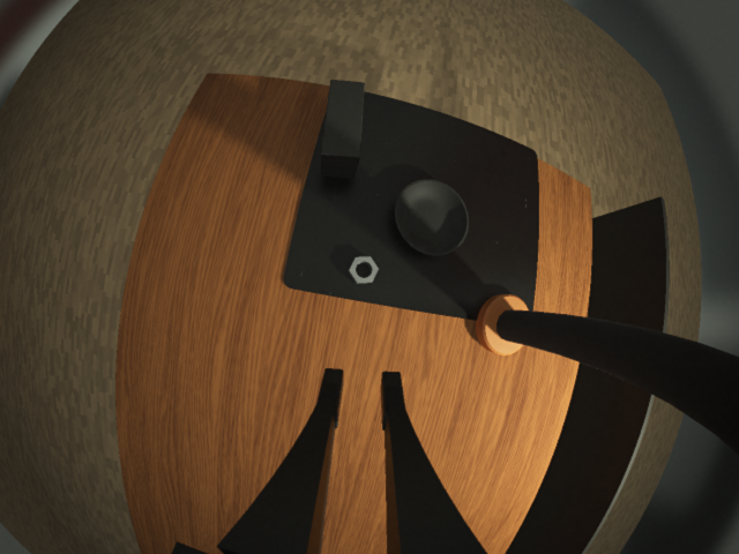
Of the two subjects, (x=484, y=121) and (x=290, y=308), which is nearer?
(x=290, y=308)

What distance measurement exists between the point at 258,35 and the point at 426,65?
1.114 m

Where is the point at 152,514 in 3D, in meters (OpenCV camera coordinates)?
(-0.387, 0.424, 0.283)

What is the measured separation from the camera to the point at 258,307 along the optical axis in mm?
351

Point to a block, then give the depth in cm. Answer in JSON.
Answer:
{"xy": [342, 129], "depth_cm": 31.6}

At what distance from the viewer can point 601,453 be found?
400 mm

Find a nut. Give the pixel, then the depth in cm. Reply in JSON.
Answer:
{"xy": [368, 263], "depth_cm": 36.1}

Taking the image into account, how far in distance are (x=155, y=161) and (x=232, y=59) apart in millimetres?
778

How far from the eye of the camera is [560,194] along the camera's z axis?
446 millimetres

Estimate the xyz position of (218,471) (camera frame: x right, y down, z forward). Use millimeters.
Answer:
(-224, 289, 319)

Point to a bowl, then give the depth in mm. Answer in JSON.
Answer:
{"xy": [432, 217], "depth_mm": 390}

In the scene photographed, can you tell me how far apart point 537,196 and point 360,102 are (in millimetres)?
334

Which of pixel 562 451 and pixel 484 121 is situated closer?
pixel 562 451

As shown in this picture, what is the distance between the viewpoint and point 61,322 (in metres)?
0.986

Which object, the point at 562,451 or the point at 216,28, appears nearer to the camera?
the point at 562,451

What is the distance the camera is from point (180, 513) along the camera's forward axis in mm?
295

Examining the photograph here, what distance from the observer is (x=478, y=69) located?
152.3cm

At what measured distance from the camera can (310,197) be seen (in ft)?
1.213

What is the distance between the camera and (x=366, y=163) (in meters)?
0.386

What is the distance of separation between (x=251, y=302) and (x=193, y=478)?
1.000ft
